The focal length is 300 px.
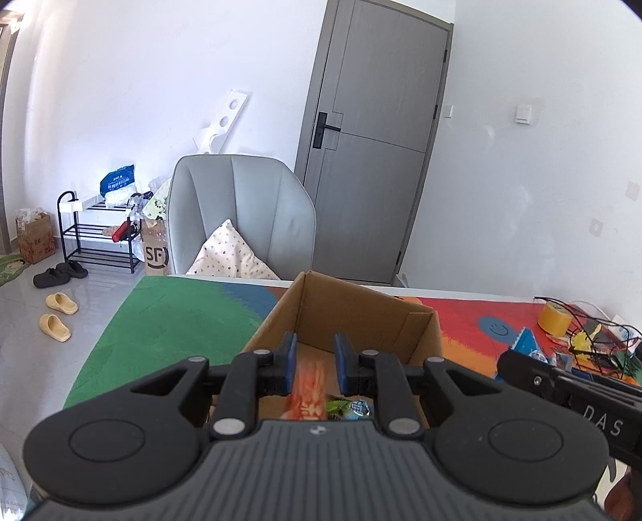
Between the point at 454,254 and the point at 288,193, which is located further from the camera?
the point at 454,254

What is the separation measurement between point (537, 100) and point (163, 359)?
151.1 cm

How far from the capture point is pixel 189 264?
0.71m

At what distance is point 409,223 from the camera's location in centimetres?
202.4

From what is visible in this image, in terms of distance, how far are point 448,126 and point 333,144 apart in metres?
0.75

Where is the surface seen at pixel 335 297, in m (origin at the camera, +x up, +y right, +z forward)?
(-0.032, 0.021, 0.329)

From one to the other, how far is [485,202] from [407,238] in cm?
82.8

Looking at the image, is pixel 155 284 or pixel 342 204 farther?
pixel 342 204

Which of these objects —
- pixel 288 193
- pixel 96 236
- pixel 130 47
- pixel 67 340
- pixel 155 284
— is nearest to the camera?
pixel 155 284

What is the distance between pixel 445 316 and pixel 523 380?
1.293ft

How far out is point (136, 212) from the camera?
1469mm

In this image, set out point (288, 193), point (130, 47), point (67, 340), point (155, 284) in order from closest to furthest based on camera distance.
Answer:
point (155, 284)
point (288, 193)
point (67, 340)
point (130, 47)

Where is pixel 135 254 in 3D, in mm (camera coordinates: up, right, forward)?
(94, -1191, 1702)

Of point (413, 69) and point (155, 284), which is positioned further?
point (413, 69)

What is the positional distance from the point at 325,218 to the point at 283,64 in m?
1.04

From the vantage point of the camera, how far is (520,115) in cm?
97.8

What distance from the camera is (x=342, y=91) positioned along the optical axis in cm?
159.4

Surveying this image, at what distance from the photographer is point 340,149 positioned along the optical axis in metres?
1.76

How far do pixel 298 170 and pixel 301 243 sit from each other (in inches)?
39.60

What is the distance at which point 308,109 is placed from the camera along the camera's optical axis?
1.62 metres

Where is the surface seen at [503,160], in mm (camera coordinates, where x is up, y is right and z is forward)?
(508, 880, 1137)

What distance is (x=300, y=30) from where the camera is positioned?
138.3cm

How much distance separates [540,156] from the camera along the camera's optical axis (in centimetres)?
90.4
